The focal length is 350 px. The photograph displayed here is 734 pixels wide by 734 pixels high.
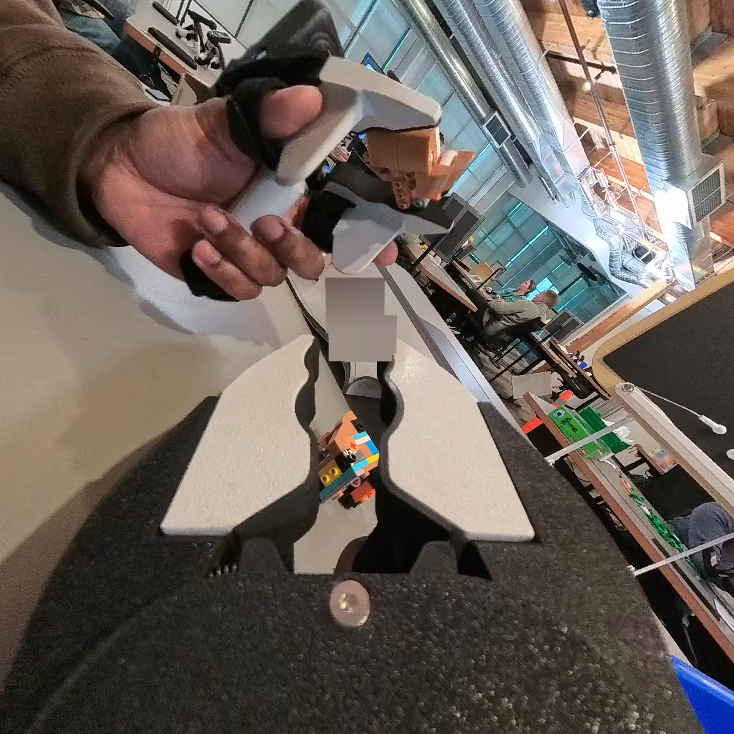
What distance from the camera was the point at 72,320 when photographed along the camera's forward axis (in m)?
0.168

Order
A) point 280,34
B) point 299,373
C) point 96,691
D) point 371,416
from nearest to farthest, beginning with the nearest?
point 96,691 < point 299,373 < point 280,34 < point 371,416

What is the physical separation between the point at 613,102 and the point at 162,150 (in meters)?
5.904

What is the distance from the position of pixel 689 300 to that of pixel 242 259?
570mm

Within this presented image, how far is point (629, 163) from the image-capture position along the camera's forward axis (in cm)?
473.5

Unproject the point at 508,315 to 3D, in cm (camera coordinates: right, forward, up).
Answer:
(153.4, 389.5, 56.0)

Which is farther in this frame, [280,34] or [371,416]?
[371,416]

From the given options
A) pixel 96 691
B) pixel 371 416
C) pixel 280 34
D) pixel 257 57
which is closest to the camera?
pixel 96 691

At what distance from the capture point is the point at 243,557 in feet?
0.189

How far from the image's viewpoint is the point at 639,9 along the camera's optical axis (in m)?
2.246

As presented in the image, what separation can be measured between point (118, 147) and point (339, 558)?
0.245 m

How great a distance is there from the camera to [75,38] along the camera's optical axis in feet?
0.568

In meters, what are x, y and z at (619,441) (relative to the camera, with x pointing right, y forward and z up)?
(1.226, 1.771, -0.366)

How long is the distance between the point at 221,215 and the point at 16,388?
0.386 ft

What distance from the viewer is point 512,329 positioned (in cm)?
391.6

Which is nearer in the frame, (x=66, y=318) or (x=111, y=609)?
(x=111, y=609)

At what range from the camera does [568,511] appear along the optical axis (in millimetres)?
70

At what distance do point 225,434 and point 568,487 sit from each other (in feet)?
0.251

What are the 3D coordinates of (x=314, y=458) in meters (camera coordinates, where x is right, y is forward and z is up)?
(-0.012, 0.077, -0.020)

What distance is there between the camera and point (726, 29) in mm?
2916

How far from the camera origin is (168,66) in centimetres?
129.0

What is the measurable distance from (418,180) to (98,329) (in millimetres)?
182
